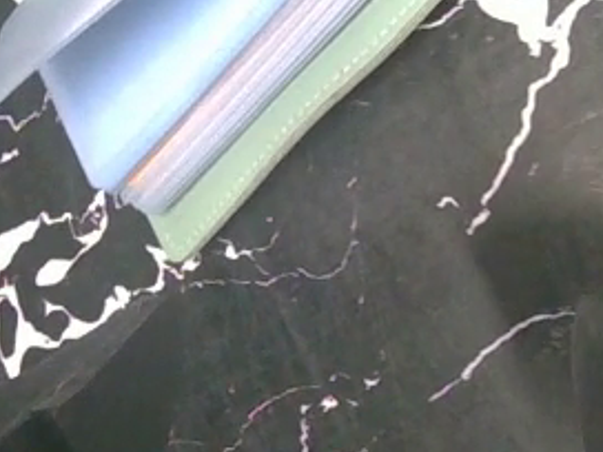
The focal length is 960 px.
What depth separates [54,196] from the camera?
0.911 ft

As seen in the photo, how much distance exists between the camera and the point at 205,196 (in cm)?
23.7

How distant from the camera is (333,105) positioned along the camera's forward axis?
220 mm

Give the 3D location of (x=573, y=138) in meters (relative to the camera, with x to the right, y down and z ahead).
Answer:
(0.055, -0.018, 0.188)

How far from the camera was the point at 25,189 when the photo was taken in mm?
284

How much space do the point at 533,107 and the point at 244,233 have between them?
3.18 inches

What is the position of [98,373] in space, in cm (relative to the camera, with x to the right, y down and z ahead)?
(-2.2, 1.6, 11.1)

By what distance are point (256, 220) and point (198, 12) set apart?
5.6 centimetres

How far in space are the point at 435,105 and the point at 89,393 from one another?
0.119 meters

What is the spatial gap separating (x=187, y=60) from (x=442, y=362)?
0.086 m

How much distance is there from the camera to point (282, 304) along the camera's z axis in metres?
0.235

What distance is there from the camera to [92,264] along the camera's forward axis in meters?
0.272

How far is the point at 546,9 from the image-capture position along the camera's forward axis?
0.619 ft

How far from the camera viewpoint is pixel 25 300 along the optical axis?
28.9cm

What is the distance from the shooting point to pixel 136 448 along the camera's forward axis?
0.127m

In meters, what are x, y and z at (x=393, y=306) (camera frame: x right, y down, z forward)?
(0.021, 0.018, 0.217)

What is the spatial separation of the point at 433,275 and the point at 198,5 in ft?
0.252
